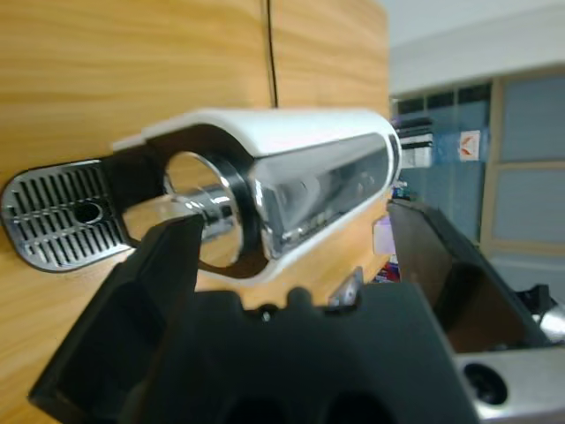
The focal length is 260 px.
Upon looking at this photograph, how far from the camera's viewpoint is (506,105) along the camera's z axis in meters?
1.759

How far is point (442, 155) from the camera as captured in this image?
6.745ft

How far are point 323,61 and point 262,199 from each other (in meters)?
0.535

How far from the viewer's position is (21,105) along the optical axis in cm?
19.6

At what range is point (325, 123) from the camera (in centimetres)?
16.5

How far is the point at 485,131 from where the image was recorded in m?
1.863

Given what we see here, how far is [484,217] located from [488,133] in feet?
2.104

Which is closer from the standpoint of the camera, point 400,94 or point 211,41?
point 211,41

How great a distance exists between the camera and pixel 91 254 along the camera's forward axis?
0.225 metres

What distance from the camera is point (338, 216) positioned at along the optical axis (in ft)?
0.552

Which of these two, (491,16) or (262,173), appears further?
(491,16)

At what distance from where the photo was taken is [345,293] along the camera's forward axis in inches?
25.99

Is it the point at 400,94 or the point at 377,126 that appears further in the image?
the point at 400,94

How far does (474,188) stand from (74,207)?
2.472 m

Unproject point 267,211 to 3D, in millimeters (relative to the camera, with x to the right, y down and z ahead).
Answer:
(-10, -8, 120)

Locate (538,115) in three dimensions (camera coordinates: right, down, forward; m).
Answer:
(1.653, -0.754, 1.686)

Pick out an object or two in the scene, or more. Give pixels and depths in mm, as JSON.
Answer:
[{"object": "chrome spout", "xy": [207, 213], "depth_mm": 125}, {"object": "grate", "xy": [57, 213], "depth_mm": 204}]

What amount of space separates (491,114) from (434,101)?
39.6 centimetres
